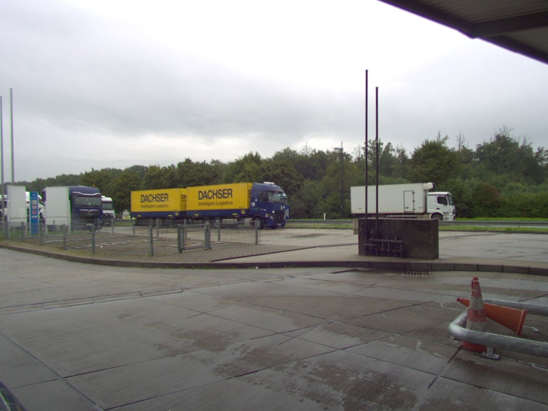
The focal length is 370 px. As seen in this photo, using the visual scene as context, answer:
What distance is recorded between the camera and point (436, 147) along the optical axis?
4323 cm

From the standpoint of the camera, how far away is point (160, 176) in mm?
63890

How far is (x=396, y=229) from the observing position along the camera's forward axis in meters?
9.96

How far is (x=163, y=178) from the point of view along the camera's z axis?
64.7 meters

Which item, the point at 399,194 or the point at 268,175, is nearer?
the point at 399,194

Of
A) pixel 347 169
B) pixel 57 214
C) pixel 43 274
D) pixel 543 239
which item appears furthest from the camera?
pixel 347 169

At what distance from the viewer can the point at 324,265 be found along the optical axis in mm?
9494

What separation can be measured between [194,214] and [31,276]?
1041 inches

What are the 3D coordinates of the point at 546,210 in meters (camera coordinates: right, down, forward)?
(27.85, 0.48, 36.47)

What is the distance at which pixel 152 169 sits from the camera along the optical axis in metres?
65.6

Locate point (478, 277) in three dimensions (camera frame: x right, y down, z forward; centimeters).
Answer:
(442, 151, 775)

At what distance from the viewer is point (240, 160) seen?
189 feet

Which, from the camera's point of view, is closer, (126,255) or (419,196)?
(126,255)

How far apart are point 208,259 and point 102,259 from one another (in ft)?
11.2

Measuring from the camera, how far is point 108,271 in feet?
32.8

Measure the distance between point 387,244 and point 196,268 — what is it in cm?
528

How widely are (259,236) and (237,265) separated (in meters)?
5.05

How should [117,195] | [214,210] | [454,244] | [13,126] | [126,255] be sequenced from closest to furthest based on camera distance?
1. [126,255]
2. [454,244]
3. [13,126]
4. [214,210]
5. [117,195]

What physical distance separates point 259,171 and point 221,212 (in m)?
22.2

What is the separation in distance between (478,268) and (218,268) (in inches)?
252

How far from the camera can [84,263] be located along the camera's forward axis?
11.6m

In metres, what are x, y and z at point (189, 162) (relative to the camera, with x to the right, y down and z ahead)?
(-15.22, -7.60, 66.56)

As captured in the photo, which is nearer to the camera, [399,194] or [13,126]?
[13,126]
